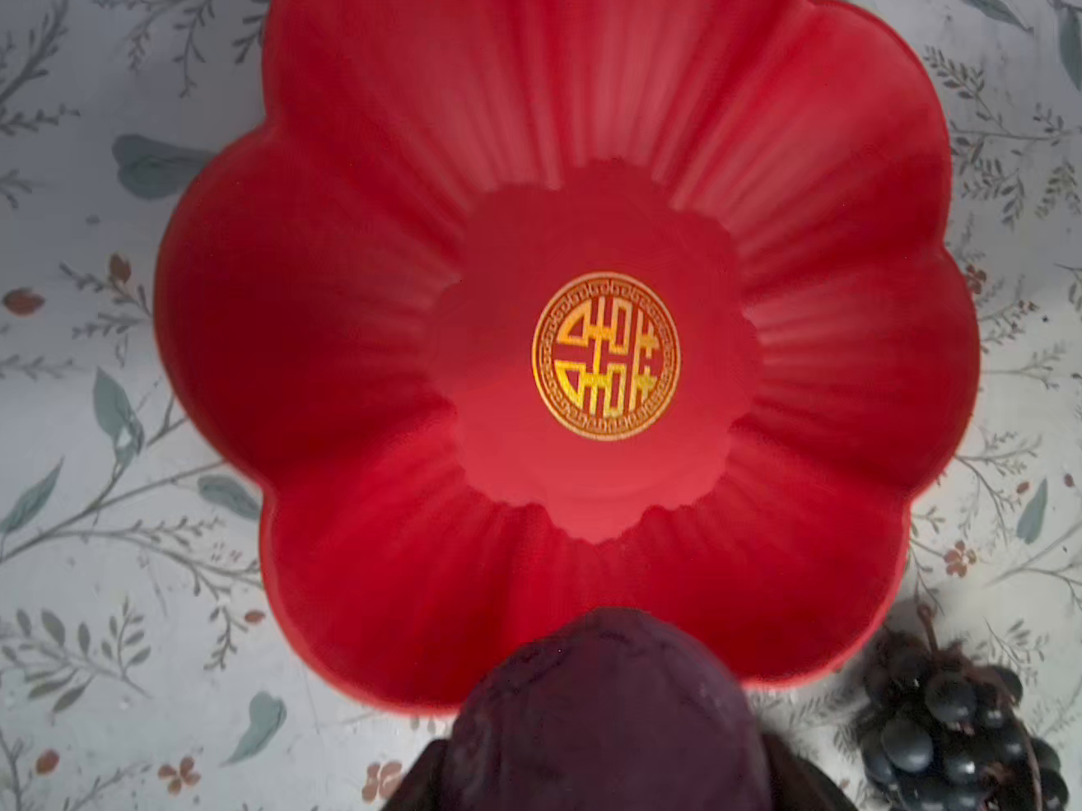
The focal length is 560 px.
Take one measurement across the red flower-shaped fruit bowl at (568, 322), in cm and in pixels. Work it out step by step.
Real size ~ 25.6 cm
Opposite edges: (158, 334), (976, 334)
Size in the image = 976 - 158 = 818 px
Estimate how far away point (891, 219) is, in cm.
20.2
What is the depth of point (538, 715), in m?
0.077
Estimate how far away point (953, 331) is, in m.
0.204
